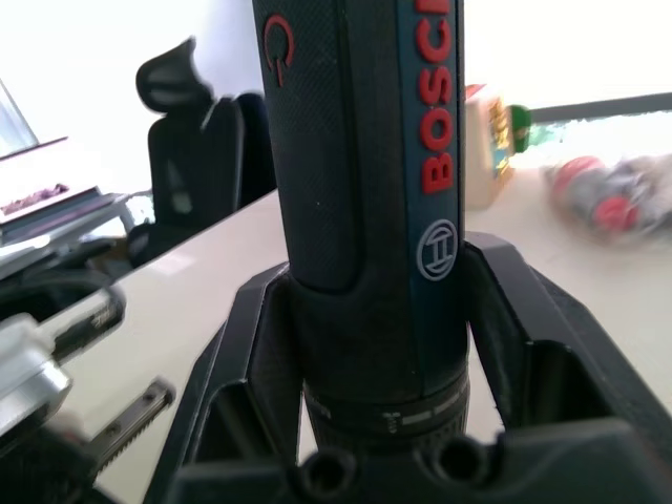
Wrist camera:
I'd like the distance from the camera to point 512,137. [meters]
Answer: Approximately 0.645 meters.
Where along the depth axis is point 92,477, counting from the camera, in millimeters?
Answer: Approximately 164 millimeters.
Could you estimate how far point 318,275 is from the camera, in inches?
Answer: Approximately 3.0 inches.
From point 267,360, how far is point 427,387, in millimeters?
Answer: Approximately 33 millimeters.
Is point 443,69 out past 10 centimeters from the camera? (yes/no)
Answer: No.
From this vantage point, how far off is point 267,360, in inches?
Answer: Approximately 2.8 inches.
